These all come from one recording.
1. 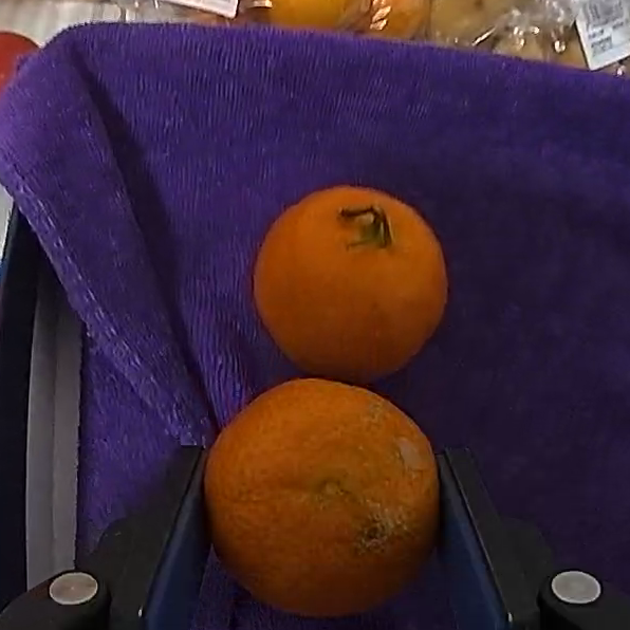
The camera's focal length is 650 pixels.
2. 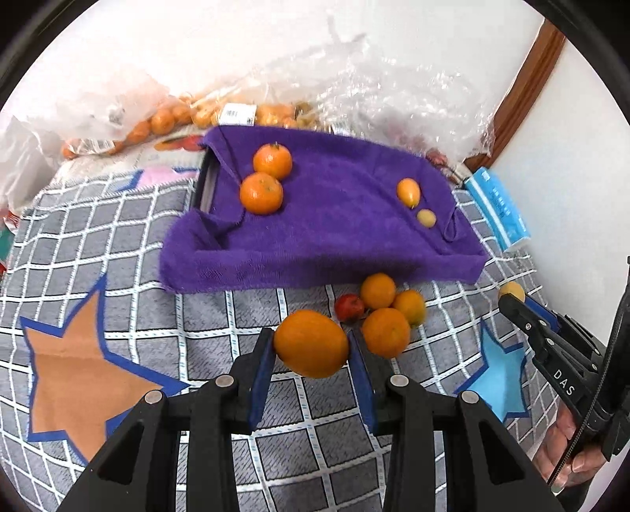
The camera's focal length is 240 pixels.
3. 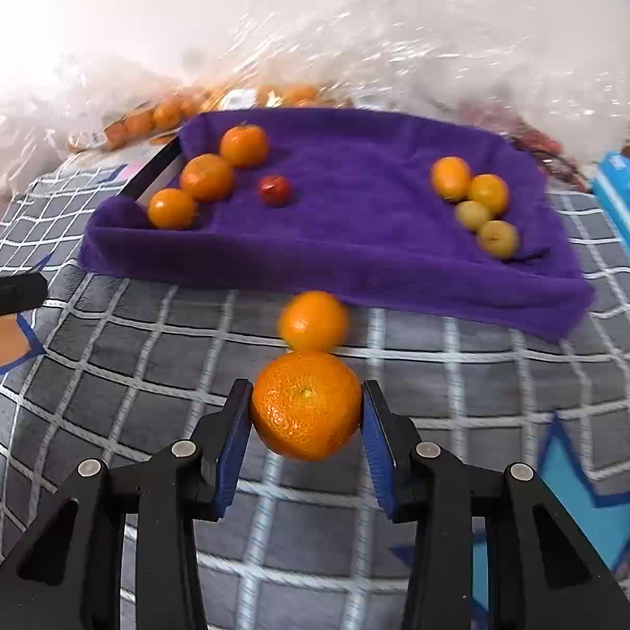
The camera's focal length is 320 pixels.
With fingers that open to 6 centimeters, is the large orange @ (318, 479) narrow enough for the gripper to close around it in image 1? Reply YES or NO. YES
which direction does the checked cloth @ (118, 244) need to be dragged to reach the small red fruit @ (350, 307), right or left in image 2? right
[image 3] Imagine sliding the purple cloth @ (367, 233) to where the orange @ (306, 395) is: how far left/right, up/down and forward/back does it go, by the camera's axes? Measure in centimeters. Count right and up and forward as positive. (-4.0, -7.7, -10.7)
